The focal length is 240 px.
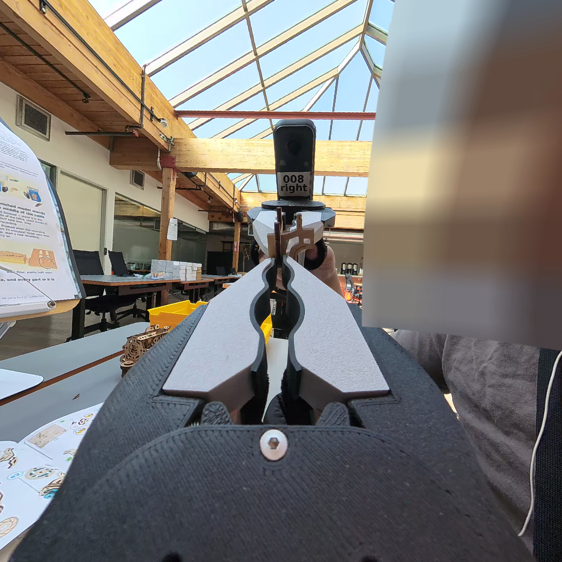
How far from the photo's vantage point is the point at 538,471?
0.640 ft

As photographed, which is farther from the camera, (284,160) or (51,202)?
(51,202)

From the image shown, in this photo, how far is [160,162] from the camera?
15.406 ft

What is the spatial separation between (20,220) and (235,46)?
568.1 cm

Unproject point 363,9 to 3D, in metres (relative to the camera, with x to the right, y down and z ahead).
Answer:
(1.503, -4.963, 4.315)

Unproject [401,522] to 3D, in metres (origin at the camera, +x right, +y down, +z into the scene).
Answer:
(0.021, 0.041, 0.040)

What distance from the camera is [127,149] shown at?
4.787 meters

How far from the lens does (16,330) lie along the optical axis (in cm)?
269.4

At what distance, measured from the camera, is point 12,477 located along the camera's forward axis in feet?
0.714

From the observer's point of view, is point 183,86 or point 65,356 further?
point 183,86

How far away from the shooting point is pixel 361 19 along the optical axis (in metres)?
4.487

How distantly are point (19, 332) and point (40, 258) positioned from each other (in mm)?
3377

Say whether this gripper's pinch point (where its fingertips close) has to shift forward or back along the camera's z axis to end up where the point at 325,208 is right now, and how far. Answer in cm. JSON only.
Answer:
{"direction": "forward", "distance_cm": 10.7}

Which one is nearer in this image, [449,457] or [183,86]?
[449,457]

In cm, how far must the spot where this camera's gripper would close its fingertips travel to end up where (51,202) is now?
54.7

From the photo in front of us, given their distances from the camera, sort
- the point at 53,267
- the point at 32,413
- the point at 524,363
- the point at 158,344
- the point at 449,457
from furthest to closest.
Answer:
the point at 53,267 > the point at 32,413 > the point at 524,363 > the point at 158,344 > the point at 449,457

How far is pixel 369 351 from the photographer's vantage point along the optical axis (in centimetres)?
7.6

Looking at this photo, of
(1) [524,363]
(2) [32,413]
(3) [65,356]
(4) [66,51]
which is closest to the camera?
(1) [524,363]

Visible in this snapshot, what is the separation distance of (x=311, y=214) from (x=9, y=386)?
546mm

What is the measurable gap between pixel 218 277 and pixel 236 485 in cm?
485.3

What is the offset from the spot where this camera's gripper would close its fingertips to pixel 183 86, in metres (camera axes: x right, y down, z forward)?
(-1.903, -3.772, 4.444)

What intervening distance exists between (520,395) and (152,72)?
18.812ft

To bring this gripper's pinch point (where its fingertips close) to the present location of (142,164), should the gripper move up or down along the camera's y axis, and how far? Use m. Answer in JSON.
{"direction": "up", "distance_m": 2.336}

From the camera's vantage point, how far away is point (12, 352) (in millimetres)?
2030

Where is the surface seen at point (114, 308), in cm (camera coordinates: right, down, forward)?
(-186.0, 30.3, 263.6)

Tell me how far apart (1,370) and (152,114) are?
4905 mm

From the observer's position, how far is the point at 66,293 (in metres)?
0.432
